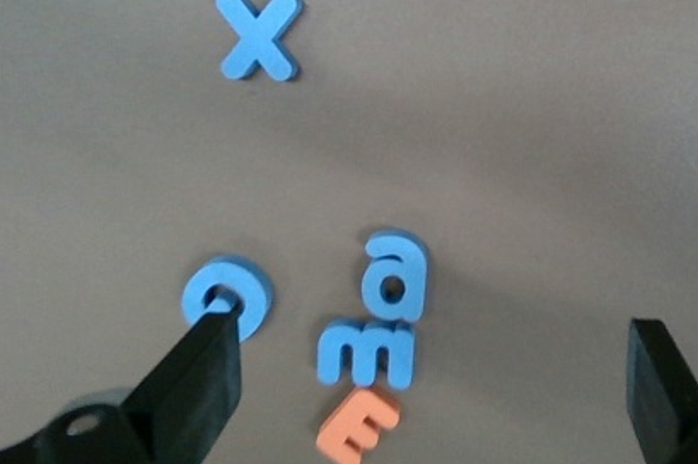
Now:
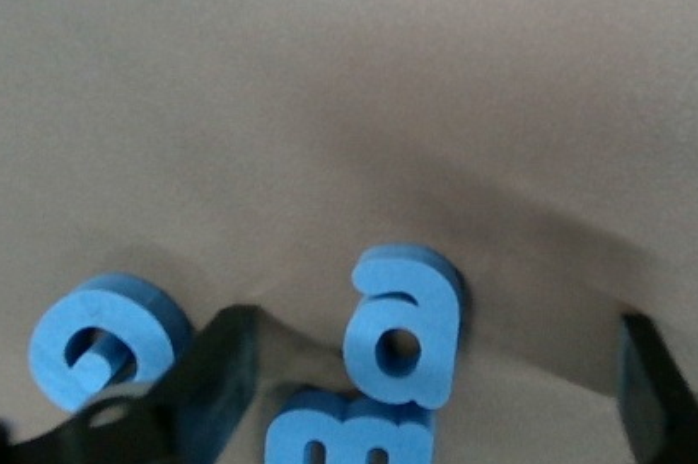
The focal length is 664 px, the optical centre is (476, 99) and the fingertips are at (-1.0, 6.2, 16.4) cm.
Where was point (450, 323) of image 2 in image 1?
[421, 271]
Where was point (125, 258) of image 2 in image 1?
[234, 244]
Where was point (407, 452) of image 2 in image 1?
[399, 348]
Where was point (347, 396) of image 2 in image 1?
[364, 316]
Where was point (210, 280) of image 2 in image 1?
[284, 255]
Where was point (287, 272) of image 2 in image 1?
[329, 247]
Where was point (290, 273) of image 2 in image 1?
[331, 248]
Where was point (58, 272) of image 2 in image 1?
[197, 254]
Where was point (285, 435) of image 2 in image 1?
[329, 342]
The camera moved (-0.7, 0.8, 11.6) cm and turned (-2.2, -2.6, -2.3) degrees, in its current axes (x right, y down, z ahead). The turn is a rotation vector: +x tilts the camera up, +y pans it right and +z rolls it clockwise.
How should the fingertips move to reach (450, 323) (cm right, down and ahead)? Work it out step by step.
In image 1: (421, 271)
Lens distortion: small
With the camera's turn undone = (421, 271) rotated by (2.2, 2.6, 2.3) degrees = (445, 242)
Disparity in y = 242 - 323 = -81 px
Pixels from centre = 242 - 99 = 143 px
Depth = (focal length * move down - pixels from centre * move ahead) / disparity = (664 * 0.8 - 143 * 11.6) / (-81) = (531.2 - 1658.8) / (-81) = -1127.6 / (-81) = 13.9 cm
Right of the camera = (x - centre x) * depth / focal length = (450 - 476) * 13.9 / 664 = -0.5 cm
Down from the camera = (y - centre y) * depth / focal length = (323 - 99) * 13.9 / 664 = 4.7 cm
Offset = (right, down, depth) - fingertips = (-0.5, 4.7, 13.9) - (-1.0, 6.2, 16.4) = (0.5, -1.5, -2.5) cm
Between the fingers? maybe
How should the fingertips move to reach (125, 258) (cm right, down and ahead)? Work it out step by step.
In image 1: (234, 244)
Lens distortion: small
With the camera's turn undone = (234, 244) rotated by (2.2, 2.6, 2.3) degrees = (264, 207)
Disparity in x = 264 - 125 = 139 px
Pixels from centre = 264 - 476 = -212 px
Depth = (focal length * move right - pixels from centre * move ahead) / disparity = (664 * (-0.7) - (-212) * 11.6) / 139 = (-464.8 - (-2459.2)) / 139 = 1994.4 / 139 = 14.3 cm
Right of the camera = (x - centre x) * depth / focal length = (125 - 476) * 14.3 / 664 = -7.6 cm
Down from the camera = (y - centre y) * depth / focal length = (258 - 99) * 14.3 / 664 = 3.4 cm
Offset = (right, down, depth) - fingertips = (-7.6, 3.4, 14.3) - (-1.0, 6.2, 16.4) = (-6.6, -2.8, -2.1) cm
Between the fingers? no
